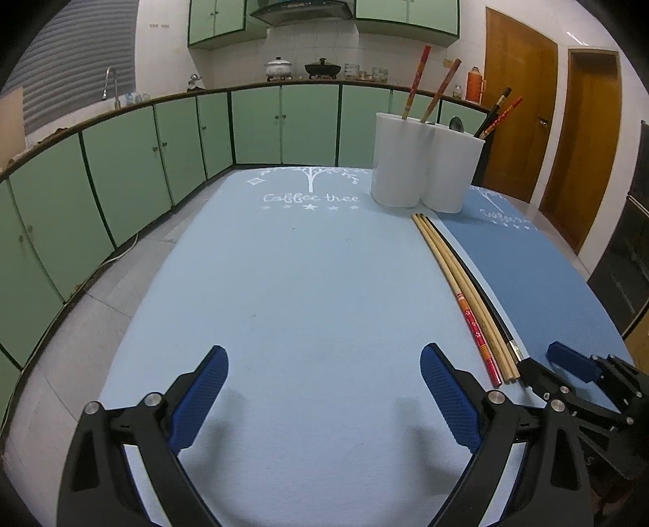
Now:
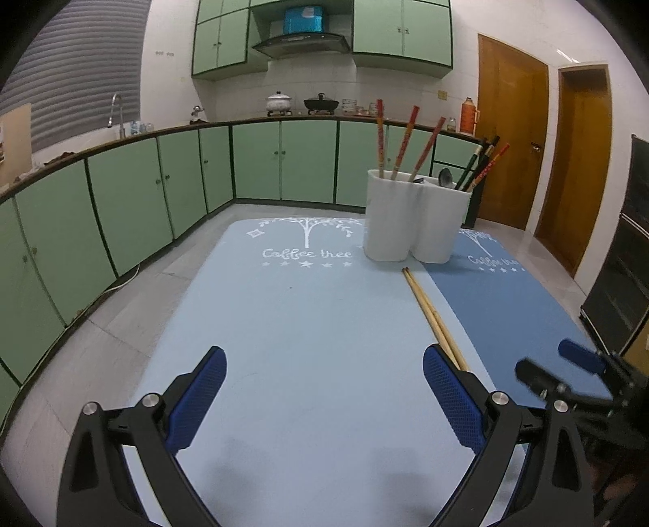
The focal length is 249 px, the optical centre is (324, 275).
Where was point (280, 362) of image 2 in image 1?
[282, 304]
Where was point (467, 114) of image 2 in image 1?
[473, 83]
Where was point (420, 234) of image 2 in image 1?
[431, 179]
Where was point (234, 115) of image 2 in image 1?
[232, 82]
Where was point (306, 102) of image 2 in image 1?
[307, 67]
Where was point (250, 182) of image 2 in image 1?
[250, 147]
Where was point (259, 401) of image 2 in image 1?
[256, 349]
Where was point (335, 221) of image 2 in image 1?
[340, 169]
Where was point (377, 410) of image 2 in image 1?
[397, 359]
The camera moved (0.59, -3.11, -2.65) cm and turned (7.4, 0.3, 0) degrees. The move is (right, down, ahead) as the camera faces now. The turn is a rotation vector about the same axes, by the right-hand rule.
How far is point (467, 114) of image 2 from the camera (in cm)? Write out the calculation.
Same point in image 1: (473, 83)
Lens distortion: too large to triangulate
Estimated depth ≈ 141.1 cm
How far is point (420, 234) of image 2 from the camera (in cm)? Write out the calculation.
Same point in image 1: (431, 179)
Lens distortion: too large to triangulate
Estimated depth ≈ 34.8 cm
